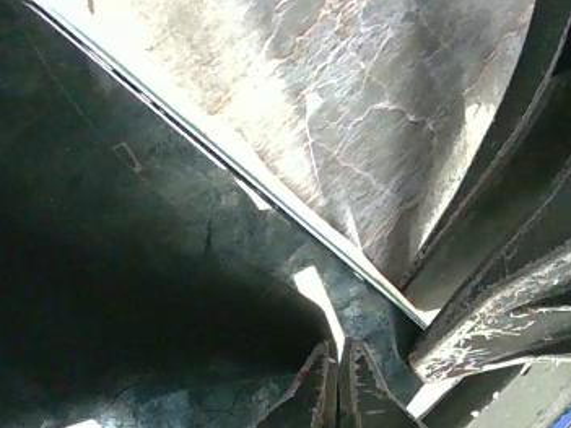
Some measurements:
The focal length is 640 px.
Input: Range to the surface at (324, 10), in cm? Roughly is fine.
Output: 14 cm
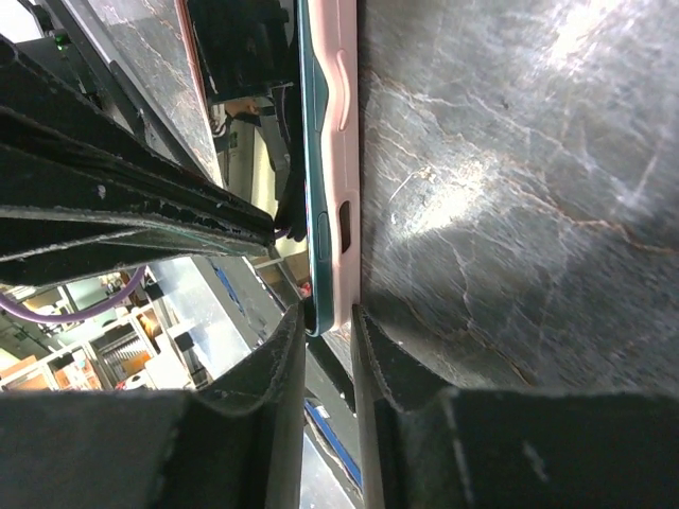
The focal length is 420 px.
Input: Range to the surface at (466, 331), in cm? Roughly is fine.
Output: 11 cm
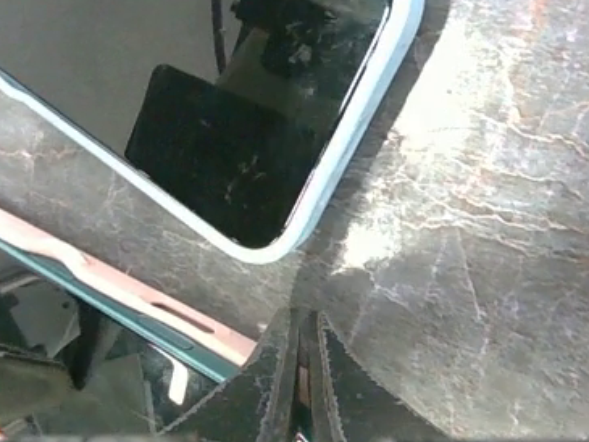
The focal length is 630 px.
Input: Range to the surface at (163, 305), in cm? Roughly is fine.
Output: 17 cm
